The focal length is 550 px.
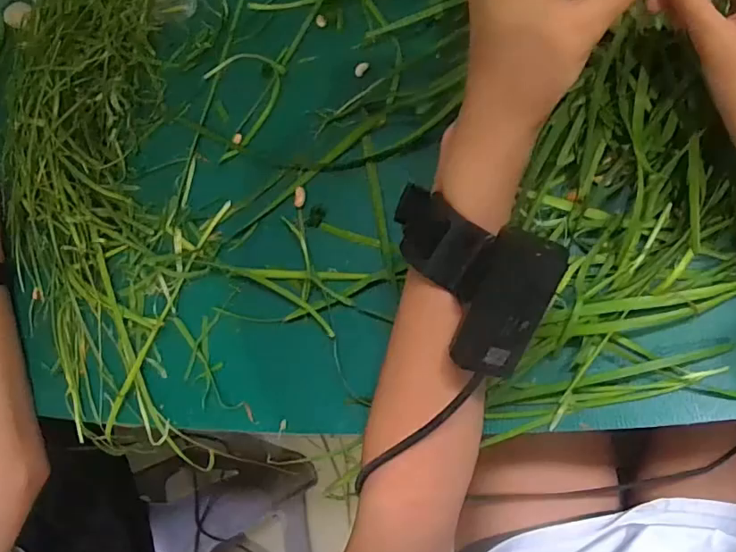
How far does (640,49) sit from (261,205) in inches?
11.14

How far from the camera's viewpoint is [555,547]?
0.397m

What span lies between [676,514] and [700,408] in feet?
0.532

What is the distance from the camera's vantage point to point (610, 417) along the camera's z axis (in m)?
0.301

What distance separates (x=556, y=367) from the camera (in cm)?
31.2

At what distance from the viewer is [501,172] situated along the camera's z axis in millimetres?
251

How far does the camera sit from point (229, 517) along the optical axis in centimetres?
87.9

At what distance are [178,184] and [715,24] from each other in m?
0.400

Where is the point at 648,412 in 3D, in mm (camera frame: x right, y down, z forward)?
(168, 83, 294)

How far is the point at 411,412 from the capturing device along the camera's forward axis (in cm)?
28.0

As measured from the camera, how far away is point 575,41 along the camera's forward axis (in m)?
0.218

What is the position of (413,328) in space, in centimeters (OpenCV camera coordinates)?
(2.3, 2.7, 28.5)

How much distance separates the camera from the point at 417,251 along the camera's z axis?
0.894ft

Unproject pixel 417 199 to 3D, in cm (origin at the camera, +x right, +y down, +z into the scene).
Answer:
(2.4, -3.9, 27.6)

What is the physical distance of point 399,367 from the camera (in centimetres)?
29.0
